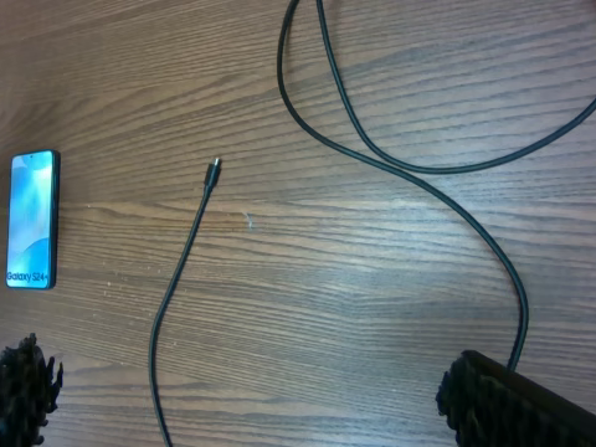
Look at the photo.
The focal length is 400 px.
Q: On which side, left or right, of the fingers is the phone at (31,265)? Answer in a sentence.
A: The phone at (31,265) is positioned to the gripper's left.
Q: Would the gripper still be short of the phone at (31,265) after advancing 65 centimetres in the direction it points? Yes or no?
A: no
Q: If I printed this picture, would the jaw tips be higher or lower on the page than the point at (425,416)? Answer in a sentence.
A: In the picture, the jaw tips appear higher than the point at (425,416).
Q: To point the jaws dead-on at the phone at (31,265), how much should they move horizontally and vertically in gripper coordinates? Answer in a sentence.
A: The in-plane displacement from the gripper axis to the phone at (31,265) amounts to 25.7 centimetres to the left and 16.0 centimetres down.
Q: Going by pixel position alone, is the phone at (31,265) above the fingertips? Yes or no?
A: Yes.
